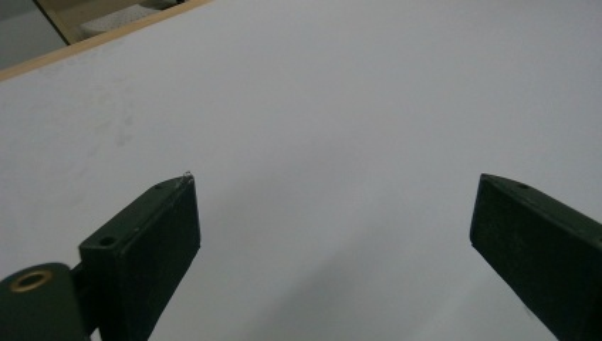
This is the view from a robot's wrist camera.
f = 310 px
(1) Tell me the distance from the viewpoint to the spot at (100, 208).
A: 19 centimetres B: 38 centimetres
Solution: A
(2) What is the distance between the spot at (303, 111) and the spot at (348, 215), measured point to point?
A: 15 centimetres B: 4 centimetres C: 9 centimetres D: 6 centimetres
Solution: C
(3) As seen in the photo, which lies farther from the camera: the spot at (253, 36) or the spot at (348, 215)?
A: the spot at (253, 36) B: the spot at (348, 215)
Solution: A
(4) The spot at (453, 199) — depth?
A: 17 centimetres B: 24 centimetres
Solution: A
(5) Find out if the spot at (257, 223) is farther than 40 centimetres from the camera
A: No B: Yes
Solution: A
(6) Report the depth value at the spot at (294, 230).
A: 9 centimetres B: 17 centimetres
Solution: B
(7) From this vantage point, how far off is the spot at (303, 111)?
A: 15 centimetres B: 23 centimetres
Solution: B
(8) The spot at (253, 36) to the spot at (257, 223), how far?
A: 3 centimetres B: 6 centimetres C: 11 centimetres D: 22 centimetres
Solution: D
